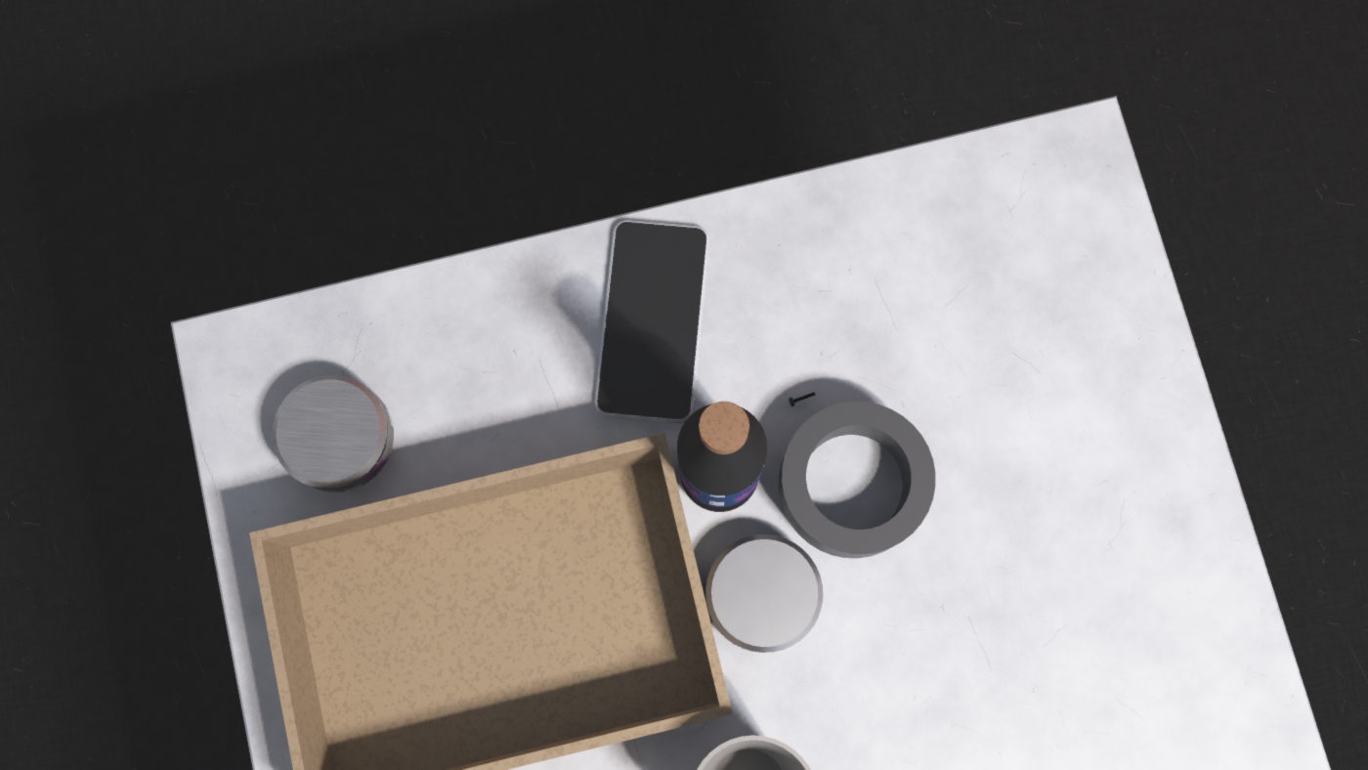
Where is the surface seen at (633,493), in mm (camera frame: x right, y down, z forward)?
(-38, 82, 1080)

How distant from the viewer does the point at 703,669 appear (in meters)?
1.056

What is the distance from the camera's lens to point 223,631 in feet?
6.062

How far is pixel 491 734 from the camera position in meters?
1.049

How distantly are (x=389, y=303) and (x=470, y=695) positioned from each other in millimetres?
306

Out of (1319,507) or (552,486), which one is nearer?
(552,486)

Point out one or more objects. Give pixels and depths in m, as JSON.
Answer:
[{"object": "phone", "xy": [652, 321], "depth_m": 1.098}, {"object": "can", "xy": [764, 593], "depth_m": 1.033}]

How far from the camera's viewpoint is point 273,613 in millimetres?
996

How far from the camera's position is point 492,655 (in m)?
1.059

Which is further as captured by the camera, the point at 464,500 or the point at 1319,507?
the point at 1319,507

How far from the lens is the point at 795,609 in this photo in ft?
3.383

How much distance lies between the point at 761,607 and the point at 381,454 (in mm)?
302

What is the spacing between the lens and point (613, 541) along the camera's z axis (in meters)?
1.074

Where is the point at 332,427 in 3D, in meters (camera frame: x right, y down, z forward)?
(-0.260, 0.031, 1.059)

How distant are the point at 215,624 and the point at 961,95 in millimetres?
1220

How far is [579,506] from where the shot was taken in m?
1.079

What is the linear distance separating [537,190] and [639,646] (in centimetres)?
101.6
